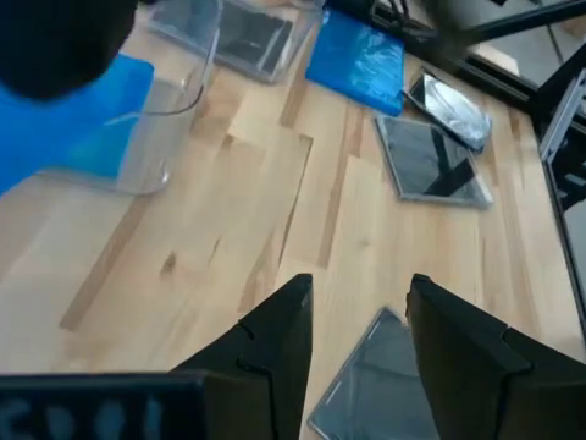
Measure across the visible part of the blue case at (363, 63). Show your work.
Actual span ≈ 13.4 cm
Edge pixels: (317, 42), (402, 81)
Span in the image = √((402 − 317)² + (81 − 42)²) = 94 px
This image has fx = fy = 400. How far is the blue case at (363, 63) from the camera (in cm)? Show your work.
Distance from the camera = focal length × actual span / span in the image = 400 × 13.4 / 94 = 57.0 cm
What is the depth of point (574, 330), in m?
0.455
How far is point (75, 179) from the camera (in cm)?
31.1
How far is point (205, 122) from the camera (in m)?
0.397
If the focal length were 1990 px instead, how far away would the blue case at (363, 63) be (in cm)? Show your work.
Distance from the camera = focal length × actual span / span in the image = 1990 × 13.4 / 94 = 283.7 cm
